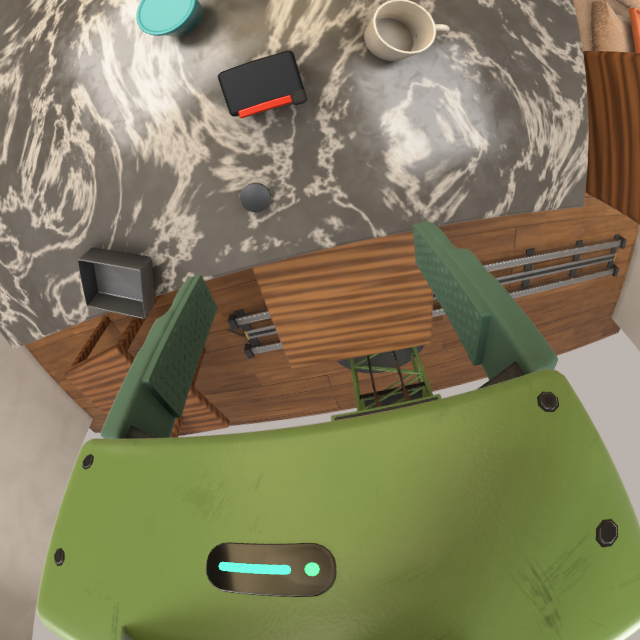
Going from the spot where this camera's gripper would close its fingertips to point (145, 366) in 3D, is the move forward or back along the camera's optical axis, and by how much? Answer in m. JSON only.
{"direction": "back", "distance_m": 0.050}

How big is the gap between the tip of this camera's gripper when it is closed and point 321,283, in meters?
0.782

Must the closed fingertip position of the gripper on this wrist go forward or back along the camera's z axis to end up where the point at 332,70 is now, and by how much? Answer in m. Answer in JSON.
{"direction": "forward", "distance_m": 0.235}

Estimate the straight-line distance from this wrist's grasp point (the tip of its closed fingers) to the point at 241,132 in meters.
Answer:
0.438

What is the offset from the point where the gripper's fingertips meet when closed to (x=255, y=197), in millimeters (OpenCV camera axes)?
(-109, -194, 363)

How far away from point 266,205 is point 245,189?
49mm

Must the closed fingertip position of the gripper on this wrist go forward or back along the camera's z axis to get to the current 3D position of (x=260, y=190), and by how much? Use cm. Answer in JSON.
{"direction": "forward", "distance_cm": 35.6}

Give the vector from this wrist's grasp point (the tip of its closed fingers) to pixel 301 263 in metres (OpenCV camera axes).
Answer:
(-0.048, -0.139, 0.732)

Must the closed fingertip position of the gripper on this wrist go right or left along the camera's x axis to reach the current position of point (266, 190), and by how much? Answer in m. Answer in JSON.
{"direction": "left", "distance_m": 0.089}

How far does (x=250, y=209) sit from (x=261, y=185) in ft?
0.165

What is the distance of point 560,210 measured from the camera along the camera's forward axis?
4.016 feet

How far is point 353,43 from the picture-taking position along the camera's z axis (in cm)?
34.7

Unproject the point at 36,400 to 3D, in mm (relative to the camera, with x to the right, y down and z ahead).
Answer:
(-2426, 689, 1738)

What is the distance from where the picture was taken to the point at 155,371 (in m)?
0.094

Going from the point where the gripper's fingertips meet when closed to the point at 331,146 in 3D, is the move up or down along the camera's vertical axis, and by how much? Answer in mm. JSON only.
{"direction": "up", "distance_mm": 273}

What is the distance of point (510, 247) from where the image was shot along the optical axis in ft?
4.528

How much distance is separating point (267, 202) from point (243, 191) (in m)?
0.049

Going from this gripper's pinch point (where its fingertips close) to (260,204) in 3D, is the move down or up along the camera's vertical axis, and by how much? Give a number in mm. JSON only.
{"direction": "up", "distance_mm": 183}

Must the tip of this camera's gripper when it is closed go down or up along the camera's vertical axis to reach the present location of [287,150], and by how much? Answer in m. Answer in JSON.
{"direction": "up", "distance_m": 0.267}

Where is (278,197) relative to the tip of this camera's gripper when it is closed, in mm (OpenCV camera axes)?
(-70, -198, 377)
